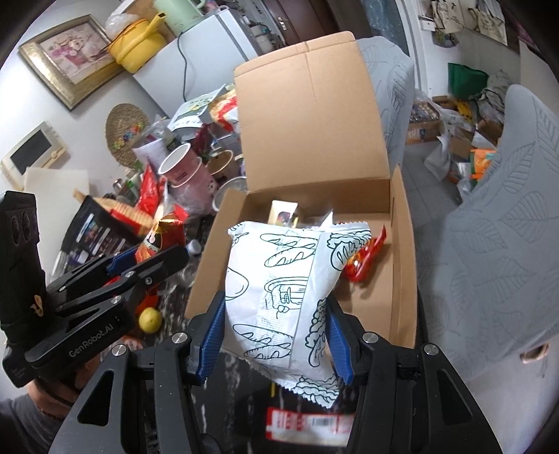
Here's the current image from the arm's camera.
> How far is pixel x=136, y=302 from where the picture was taken in inches? Round it.
4 inches
> From where this photo was taken, how far away is the small red sachet located at x=363, y=258?
Options: 6 inches | 10 inches | 17 inches
10 inches
> Depth estimate for pixel x=383, y=121, please.
Options: 13 inches | 9 inches
13 inches
